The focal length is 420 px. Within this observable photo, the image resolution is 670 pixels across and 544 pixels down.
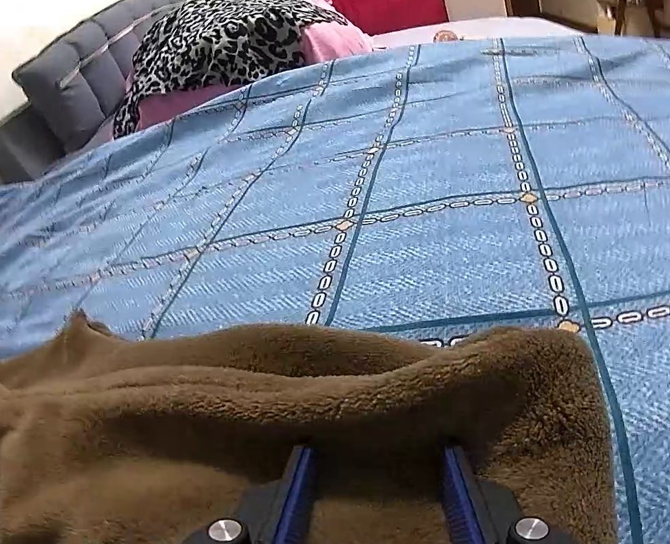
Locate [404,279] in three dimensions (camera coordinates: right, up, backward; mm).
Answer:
(38, -4, -232)

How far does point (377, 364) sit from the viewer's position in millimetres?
126

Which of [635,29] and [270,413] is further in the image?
[635,29]

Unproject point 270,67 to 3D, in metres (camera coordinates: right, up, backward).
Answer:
(-0.168, 0.521, -0.979)

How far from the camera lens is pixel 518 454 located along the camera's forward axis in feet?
0.31

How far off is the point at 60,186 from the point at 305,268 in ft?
2.32

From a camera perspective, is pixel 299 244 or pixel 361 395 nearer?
pixel 361 395

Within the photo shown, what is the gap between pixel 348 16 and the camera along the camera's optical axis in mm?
2922

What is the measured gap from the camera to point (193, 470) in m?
0.11

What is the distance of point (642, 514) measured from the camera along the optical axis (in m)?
0.09

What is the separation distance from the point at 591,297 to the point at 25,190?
1.11m

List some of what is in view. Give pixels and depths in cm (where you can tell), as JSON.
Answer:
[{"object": "pants", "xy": [310, 377]}, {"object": "bedspread", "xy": [586, 170], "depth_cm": 27.4}, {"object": "leopard-print cloth", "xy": [228, 39], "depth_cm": 96.7}]

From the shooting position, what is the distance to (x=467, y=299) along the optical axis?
0.20 m

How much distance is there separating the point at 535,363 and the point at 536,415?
1.4 cm

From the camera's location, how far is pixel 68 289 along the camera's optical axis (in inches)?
15.16

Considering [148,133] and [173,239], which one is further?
[148,133]

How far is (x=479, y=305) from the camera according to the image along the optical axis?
0.645ft

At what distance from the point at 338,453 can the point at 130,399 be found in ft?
0.23
